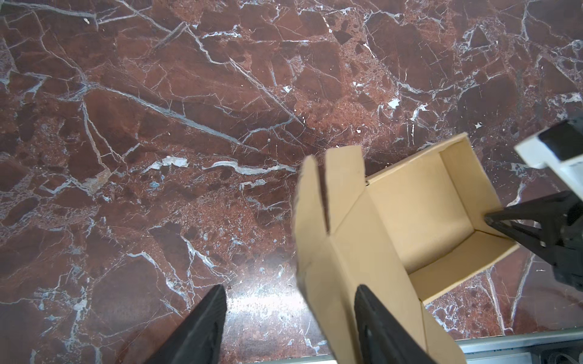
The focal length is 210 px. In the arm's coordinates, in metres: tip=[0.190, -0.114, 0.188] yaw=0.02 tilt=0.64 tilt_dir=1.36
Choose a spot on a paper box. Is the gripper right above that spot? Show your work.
Paper box: at (416, 211)
Spot straight below the gripper: (266, 244)
Offset right in the image: about 0.222 m
Offset up in the image: about 0.040 m
Image right, in the arm's axes = (cos(yaw), sin(yaw)) = (cos(0.02), sin(0.02)) = (1.000, 0.020)
Image up, in the arm's axes = (-sin(yaw), cos(yaw)) = (-0.020, 1.000)
Move = offset right * image right + offset up * image up = 0.222 * (1.000, 0.020) + 0.040 * (-0.020, 1.000) = (0.221, 0.044) m
Target = tip + move = (0.190, -0.114) + (0.221, 0.044) = (0.411, -0.070) m
Distance to move = sqrt(0.221^2 + 0.044^2) = 0.225 m
Lined up (within 0.02 m)? 0.225 >= 0.02, so no
